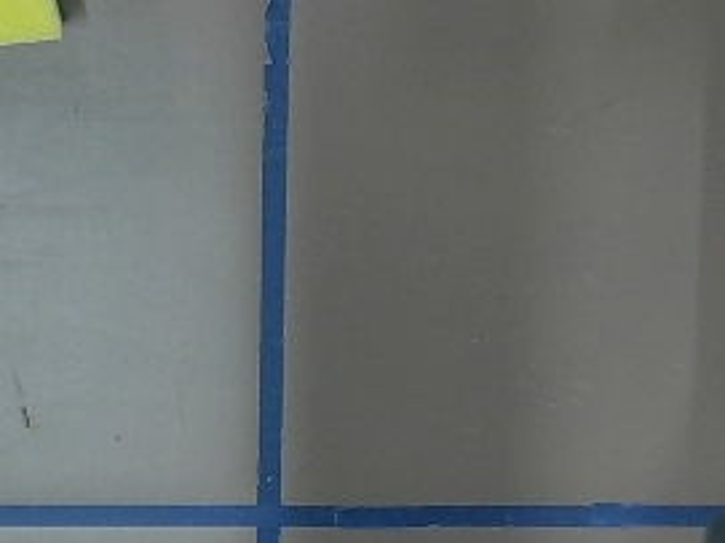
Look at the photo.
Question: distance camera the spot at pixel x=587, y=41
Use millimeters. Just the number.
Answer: 490

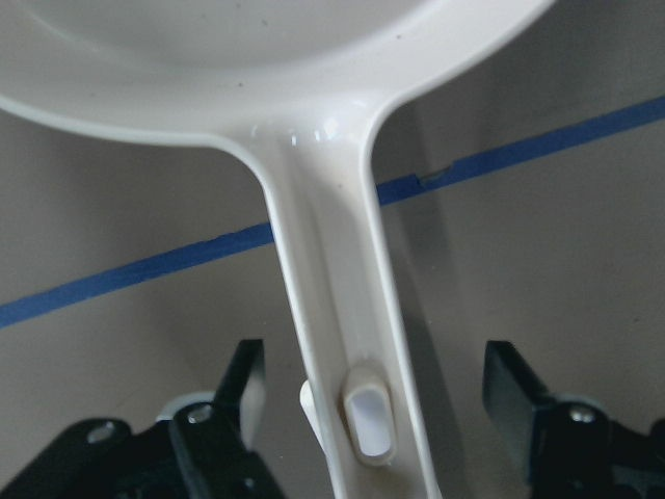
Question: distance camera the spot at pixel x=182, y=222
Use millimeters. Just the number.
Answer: 206

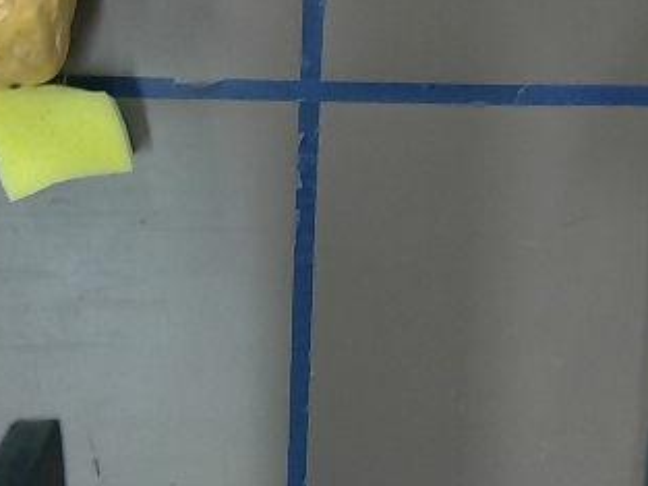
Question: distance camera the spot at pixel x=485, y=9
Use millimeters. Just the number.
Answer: 446

